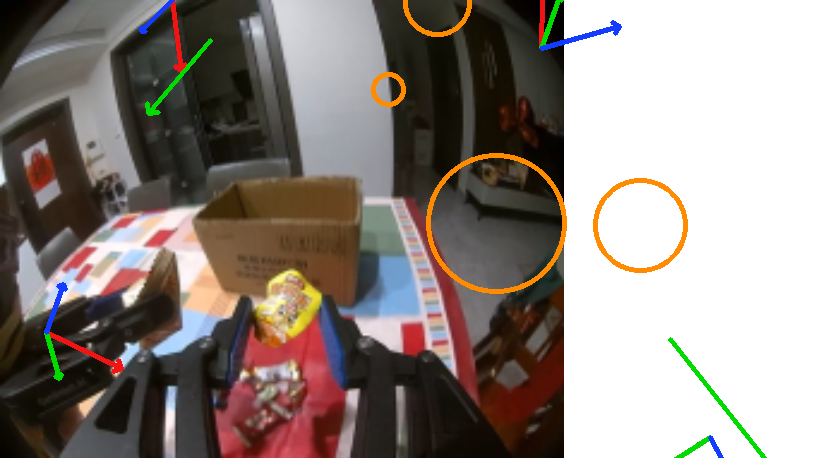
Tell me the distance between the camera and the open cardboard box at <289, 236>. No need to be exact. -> 26 cm
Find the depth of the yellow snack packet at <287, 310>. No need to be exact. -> 11 cm
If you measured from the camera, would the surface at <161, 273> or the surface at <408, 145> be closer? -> the surface at <161, 273>
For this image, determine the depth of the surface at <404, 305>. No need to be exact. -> 29 cm
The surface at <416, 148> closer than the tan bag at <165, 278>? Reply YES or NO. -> NO
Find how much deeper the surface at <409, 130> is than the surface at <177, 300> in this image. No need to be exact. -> 249 cm
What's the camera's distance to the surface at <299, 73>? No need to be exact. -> 98 cm
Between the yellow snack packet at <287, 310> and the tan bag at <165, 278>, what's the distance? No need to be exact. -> 8 cm
